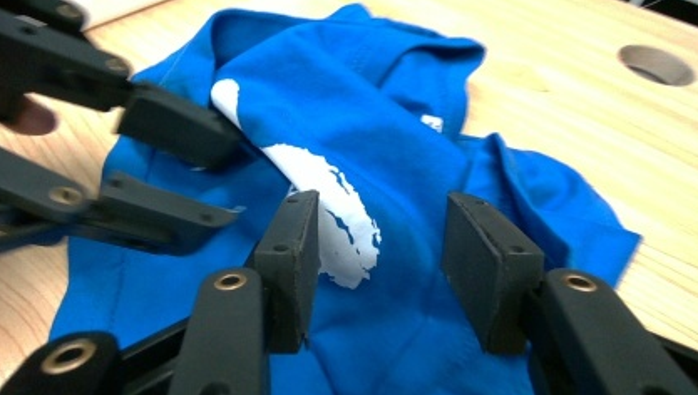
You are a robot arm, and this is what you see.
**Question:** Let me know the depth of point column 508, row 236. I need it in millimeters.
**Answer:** 73

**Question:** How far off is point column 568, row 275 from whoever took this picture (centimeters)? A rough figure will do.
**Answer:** 6

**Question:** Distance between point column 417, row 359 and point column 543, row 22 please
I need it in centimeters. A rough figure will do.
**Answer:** 27

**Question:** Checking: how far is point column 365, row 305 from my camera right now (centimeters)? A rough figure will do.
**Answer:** 13

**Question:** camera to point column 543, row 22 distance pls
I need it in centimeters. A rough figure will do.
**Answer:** 27

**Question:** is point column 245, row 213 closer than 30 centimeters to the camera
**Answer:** yes

